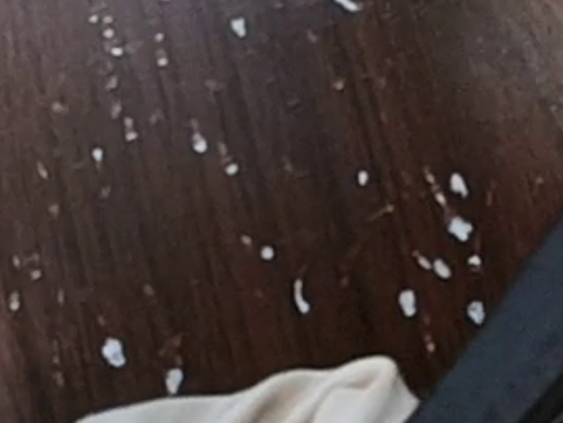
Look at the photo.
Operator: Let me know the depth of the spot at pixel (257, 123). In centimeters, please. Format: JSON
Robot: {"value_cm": 11.7}
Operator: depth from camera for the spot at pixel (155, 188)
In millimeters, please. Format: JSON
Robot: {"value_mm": 110}
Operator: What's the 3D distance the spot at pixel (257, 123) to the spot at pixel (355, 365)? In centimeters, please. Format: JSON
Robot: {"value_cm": 4.6}
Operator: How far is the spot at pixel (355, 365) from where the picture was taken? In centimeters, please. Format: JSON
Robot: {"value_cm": 9.0}
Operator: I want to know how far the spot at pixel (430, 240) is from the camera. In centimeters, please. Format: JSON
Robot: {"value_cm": 11.9}
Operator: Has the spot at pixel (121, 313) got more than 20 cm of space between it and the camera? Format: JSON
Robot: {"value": false}
